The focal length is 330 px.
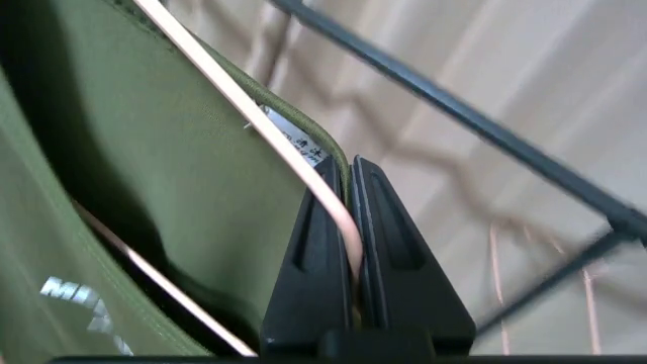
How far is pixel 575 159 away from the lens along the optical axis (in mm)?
458

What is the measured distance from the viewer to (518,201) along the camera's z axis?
0.51 metres

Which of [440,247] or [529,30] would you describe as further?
[440,247]

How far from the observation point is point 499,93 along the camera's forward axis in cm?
47.8

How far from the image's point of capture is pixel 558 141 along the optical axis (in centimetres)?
45.9

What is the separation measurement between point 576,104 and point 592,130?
4.2cm

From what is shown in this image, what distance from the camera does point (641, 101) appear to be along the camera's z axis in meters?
0.40

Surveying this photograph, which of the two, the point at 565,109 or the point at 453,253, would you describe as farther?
the point at 453,253

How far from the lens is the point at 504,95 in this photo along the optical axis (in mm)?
477

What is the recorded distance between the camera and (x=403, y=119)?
1.778 ft

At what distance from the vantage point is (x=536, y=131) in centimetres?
47.1

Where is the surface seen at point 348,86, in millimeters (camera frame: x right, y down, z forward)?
(48, -171, 569)

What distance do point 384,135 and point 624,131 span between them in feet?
1.07

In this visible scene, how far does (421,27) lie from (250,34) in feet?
1.00

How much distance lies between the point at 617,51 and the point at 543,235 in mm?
286

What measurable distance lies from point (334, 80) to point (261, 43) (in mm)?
164

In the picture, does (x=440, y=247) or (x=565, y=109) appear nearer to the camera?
(x=565, y=109)

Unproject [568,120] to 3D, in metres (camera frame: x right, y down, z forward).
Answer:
(0.344, -0.089, 0.445)

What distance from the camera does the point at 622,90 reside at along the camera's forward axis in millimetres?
404

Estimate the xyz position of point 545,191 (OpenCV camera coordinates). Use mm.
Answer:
(344, 11, 493)

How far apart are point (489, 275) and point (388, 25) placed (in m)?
0.48
